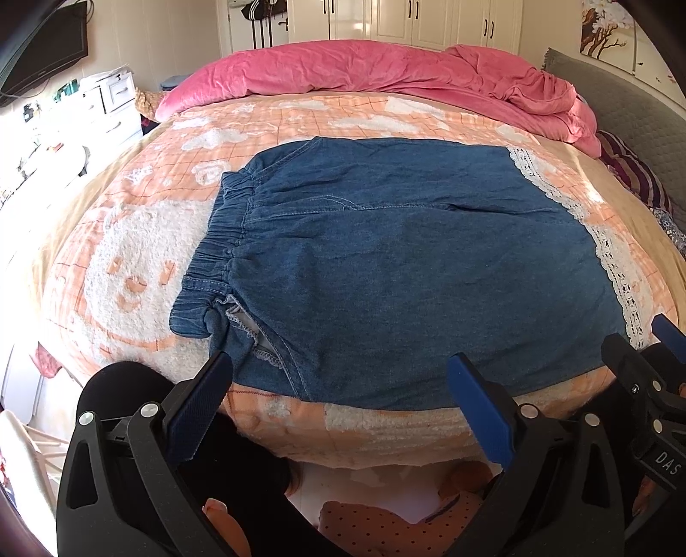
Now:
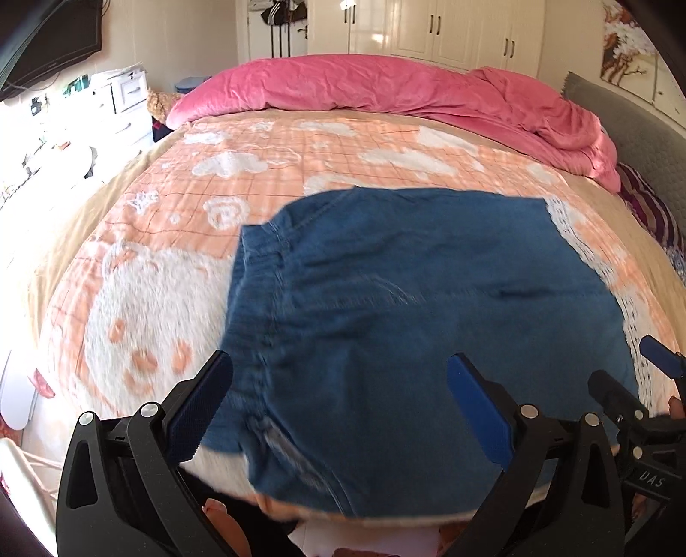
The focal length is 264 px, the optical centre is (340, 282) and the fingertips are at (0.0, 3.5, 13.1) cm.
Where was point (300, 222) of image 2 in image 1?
[270, 165]
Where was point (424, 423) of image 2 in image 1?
[373, 305]
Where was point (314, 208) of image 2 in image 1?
[282, 155]
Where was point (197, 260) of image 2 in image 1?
[186, 205]
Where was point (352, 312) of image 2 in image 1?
[307, 217]
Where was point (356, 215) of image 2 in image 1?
[318, 159]
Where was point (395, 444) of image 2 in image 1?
[345, 321]
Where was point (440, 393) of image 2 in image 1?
[389, 279]
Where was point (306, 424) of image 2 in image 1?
[261, 295]
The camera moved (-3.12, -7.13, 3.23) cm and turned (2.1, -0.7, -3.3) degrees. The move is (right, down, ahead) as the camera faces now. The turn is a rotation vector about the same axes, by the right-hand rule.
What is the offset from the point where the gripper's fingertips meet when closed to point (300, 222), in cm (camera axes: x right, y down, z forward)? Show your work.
In image 1: (270, 165)
Lens distortion: too large to triangulate
Depth by eye ≈ 25.2 cm
Right of the camera ≈ -4.0 cm
Down from the camera ≈ -5.9 cm
From the fingertips = (right, down, depth) − fingertips = (-4.0, -5.9, 25.2) − (0.0, 3.5, 13.1) = (-4.0, -9.4, 12.1) cm
Between the fingers? no
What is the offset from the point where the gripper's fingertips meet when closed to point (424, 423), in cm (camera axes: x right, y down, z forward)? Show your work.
In image 1: (373, 305)
Lens distortion: too large to triangulate
Depth by eye ≈ 15.2 cm
Right of the camera ≈ 5.6 cm
Down from the camera ≈ 9.5 cm
From the fingertips = (right, down, depth) − fingertips = (5.6, 9.5, 15.2) − (0.0, 3.5, 13.1) = (5.6, 6.0, 2.1) cm
Between the fingers? no
